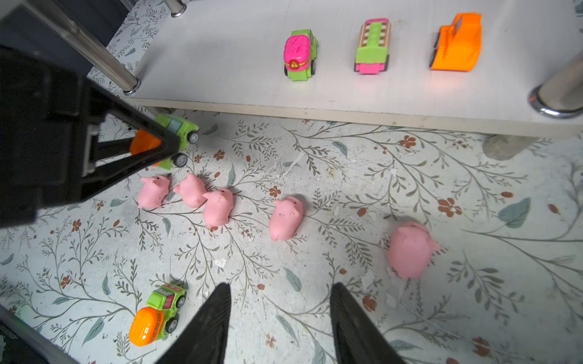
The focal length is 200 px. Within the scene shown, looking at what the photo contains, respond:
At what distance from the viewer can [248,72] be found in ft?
0.81

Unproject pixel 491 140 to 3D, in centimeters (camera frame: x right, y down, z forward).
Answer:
(20.3, -3.3, 19.6)

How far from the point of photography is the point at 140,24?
1.724 ft

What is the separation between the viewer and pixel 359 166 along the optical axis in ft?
0.78

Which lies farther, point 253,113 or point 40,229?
point 40,229

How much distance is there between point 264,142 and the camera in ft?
0.94

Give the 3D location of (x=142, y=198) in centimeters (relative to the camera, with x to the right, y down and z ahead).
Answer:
(-18.5, 2.6, 27.5)

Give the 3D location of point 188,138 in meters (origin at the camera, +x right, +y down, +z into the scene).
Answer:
(-0.084, -0.033, 0.185)

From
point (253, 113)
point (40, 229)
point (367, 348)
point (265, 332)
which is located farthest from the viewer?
point (40, 229)

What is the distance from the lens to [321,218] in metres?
0.23

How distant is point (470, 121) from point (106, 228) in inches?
17.65

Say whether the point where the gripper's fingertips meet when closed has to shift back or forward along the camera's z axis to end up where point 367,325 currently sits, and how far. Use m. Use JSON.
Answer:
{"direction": "back", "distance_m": 0.028}

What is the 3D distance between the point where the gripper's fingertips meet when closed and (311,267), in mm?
127

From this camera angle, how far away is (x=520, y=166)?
19.4 cm

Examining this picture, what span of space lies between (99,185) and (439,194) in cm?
28.1

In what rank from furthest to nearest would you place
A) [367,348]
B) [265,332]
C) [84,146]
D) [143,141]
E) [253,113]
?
[253,113]
[265,332]
[143,141]
[84,146]
[367,348]

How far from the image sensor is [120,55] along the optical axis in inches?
19.43

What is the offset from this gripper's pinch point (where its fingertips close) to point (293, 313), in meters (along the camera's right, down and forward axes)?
(0.013, 0.075, 0.106)

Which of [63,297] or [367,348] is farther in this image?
[63,297]

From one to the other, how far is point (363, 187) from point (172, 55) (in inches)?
12.76

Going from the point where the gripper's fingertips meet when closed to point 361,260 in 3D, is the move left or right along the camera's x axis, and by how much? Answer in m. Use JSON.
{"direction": "right", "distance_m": 0.080}

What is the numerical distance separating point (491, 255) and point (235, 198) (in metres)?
0.26

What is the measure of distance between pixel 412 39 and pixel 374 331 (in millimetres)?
242

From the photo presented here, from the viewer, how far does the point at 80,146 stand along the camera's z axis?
0.346 ft

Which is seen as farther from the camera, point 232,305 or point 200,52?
point 200,52

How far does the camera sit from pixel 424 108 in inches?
6.79

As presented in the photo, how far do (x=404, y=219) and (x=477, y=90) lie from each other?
4.65 inches
